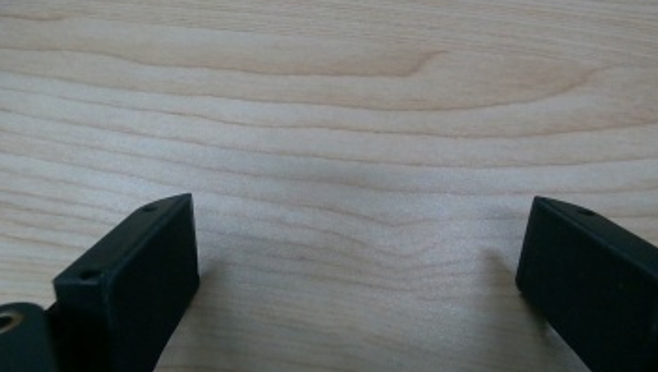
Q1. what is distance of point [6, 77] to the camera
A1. roughly 16.3 cm

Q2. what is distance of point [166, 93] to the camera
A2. roughly 16.2 cm

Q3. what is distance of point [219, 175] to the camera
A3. roughly 14.8 cm

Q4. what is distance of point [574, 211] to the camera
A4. roughly 9.5 cm

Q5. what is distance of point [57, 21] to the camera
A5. roughly 17.6 cm

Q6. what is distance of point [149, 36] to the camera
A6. roughly 17.4 cm

